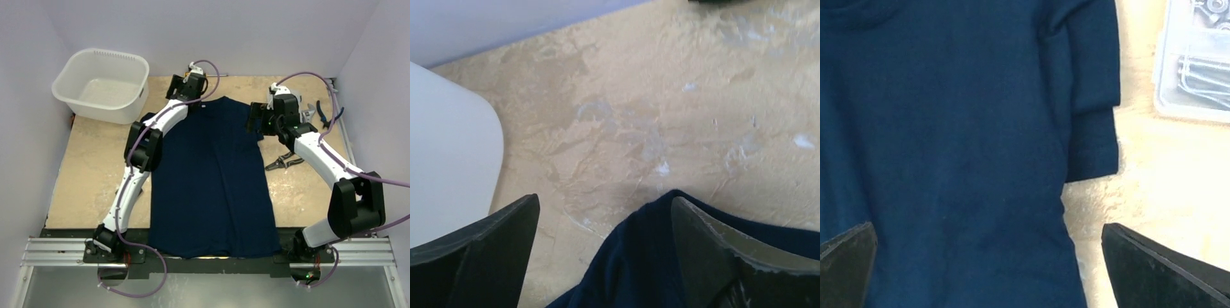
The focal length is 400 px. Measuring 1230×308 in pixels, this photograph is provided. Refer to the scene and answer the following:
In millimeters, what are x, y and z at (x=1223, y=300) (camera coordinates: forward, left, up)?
(75, -35, -26)

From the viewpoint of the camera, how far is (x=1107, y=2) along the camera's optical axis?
0.942 ft

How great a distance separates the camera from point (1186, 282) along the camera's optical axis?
8.8cm

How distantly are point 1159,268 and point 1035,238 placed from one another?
177 mm

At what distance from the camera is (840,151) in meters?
0.315

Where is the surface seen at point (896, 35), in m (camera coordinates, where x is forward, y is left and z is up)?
(0.315, 0.106, 0.098)

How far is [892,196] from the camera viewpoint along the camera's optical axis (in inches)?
11.98

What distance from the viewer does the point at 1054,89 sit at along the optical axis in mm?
283

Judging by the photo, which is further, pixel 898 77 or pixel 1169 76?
pixel 898 77

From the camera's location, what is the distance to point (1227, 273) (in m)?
0.094

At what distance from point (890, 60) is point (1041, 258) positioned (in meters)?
0.194

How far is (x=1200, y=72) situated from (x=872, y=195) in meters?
0.254

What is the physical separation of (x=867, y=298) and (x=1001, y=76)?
7.78 inches

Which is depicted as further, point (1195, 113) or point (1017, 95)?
point (1017, 95)

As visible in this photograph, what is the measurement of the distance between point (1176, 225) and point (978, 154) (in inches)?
5.64

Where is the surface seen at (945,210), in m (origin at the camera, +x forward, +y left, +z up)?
(0.296, 0.060, -0.042)

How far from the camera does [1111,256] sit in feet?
0.453

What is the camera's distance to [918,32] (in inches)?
12.29

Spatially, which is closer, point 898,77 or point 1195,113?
point 1195,113

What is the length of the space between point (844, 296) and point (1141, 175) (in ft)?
0.695

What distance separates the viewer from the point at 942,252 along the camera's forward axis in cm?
29.3
